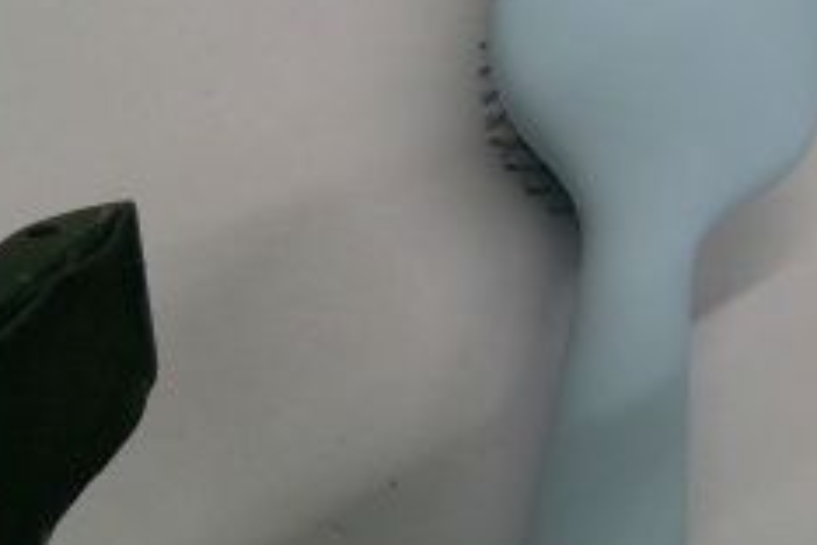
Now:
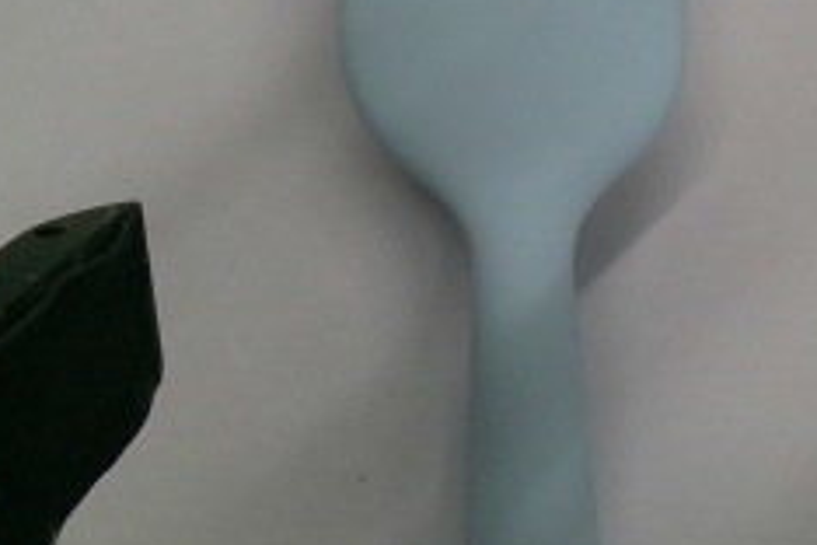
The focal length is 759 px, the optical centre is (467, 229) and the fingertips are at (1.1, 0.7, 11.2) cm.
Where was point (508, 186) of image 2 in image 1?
[641, 178]
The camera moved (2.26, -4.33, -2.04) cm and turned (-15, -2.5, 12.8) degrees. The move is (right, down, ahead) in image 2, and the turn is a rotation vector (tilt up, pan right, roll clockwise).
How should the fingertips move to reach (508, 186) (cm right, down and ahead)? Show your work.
Match in image 1: (641, 178)
Lens distortion: small
Without the rotation = (641, 178) rotated by (15, 2.5, -12.8) degrees = (648, -75)
Shift in y = -75 - 186 = -261 px
Pixels from centre = -75 - 229 = -304 px
Depth = (focal length * move down - pixels from centre * move ahead) / shift = (759 * (-4.33) - (-304) * (-2.04)) / (-261) = (-3286.47 - 620.16) / (-261) = -3906.63 / (-261) = 15.0 cm
Right of the camera = (x - centre x) * depth / focal length = (508 - 467) * 15.0 / 759 = 0.8 cm
Down from the camera = (y - centre y) * depth / focal length = (186 - 229) * 15.0 / 759 = -0.8 cm
From the fingertips = (right, down, depth) - fingertips = (0.8, -0.8, 15.0) - (1.1, 0.7, 11.2) = (-0.3, -1.5, 3.8) cm
Between the fingers? no
